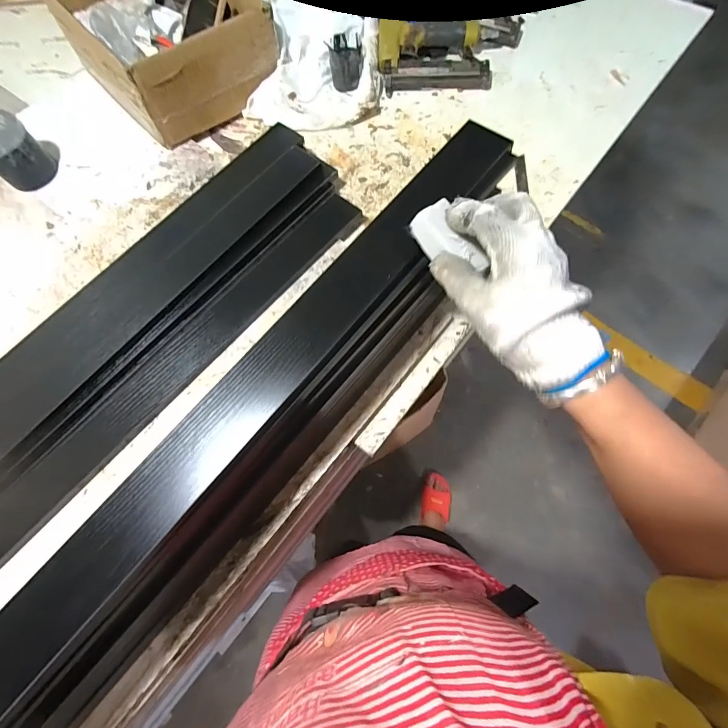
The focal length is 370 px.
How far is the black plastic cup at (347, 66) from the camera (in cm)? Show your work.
Endpoints: (343, 32), (350, 91)
True size ≈ 10.2 cm
Size in pixels = √((350 − 343)² + (91 − 32)²) = 59 px
Depth = focal length × true size / size in pixels = 370 × 10.2 / 59 = 64.0 cm
